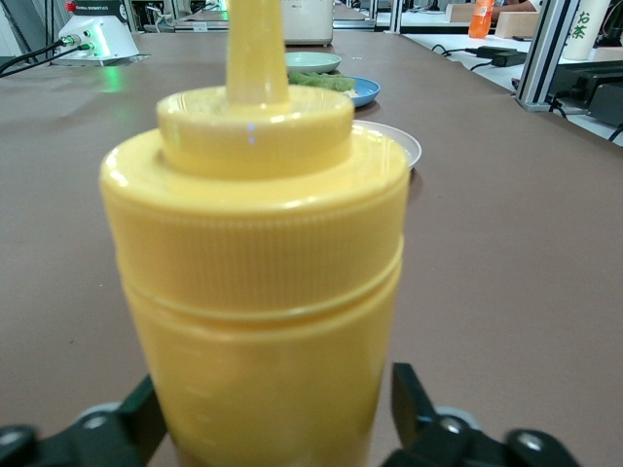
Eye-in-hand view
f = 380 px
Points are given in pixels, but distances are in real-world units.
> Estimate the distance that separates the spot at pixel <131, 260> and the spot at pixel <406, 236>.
The spot at pixel <131, 260> and the spot at pixel <406, 236> sit about 28 centimeters from each other.
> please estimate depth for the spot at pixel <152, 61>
The z-distance from the camera to the spot at pixel <152, 61> is 107 centimeters.
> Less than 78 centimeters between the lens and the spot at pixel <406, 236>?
yep
